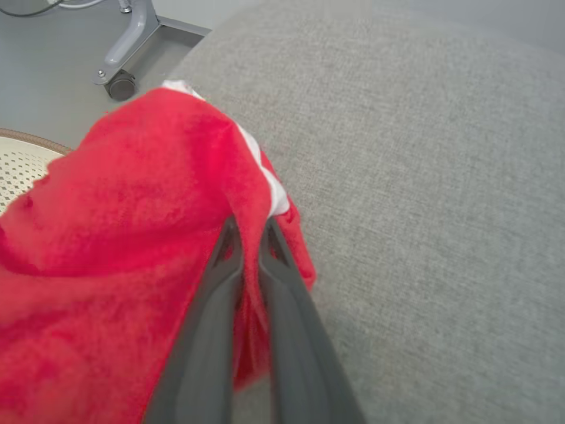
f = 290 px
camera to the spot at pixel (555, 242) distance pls ~5.0 in
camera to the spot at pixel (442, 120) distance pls ~6.2 in
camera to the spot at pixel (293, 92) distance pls ~6.8 in
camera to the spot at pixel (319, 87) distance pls ~6.8 in
